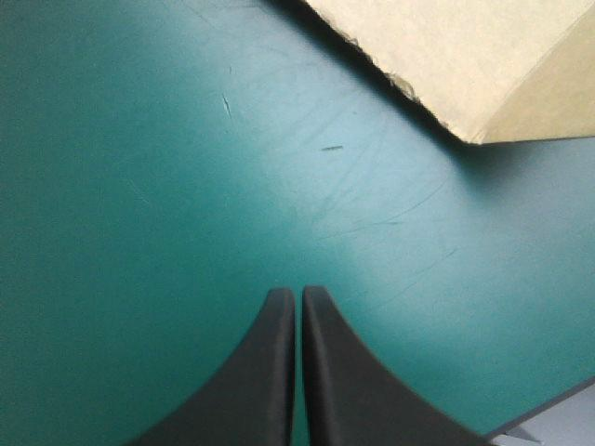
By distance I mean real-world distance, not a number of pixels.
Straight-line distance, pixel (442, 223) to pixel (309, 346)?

4.6in

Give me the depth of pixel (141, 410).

7.3in

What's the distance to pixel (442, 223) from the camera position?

7.5in

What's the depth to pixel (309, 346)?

3.7in

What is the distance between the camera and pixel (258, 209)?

7.7in

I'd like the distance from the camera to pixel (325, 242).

7.6in

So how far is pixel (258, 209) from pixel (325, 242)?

1.2in

